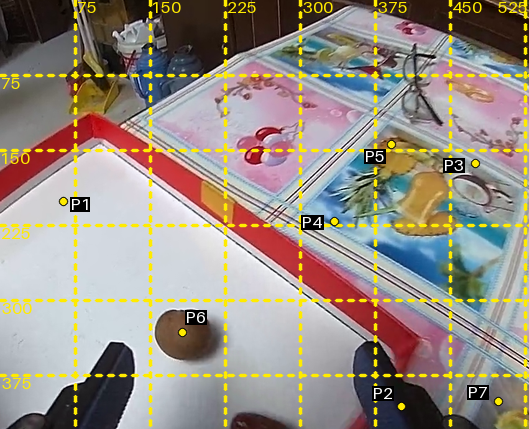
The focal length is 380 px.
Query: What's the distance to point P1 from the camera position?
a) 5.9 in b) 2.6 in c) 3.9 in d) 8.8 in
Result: d
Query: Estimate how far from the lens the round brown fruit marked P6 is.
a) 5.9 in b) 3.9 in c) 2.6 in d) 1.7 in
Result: a
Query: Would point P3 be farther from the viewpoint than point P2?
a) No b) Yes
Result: b
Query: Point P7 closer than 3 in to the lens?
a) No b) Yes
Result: a
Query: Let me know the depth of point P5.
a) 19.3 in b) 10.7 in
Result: b
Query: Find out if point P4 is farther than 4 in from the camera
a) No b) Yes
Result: b
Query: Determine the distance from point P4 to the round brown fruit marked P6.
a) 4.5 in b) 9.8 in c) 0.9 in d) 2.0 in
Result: a
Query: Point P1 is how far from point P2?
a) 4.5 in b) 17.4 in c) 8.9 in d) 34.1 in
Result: c
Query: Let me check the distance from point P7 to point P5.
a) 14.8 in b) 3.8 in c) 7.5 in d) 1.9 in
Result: c
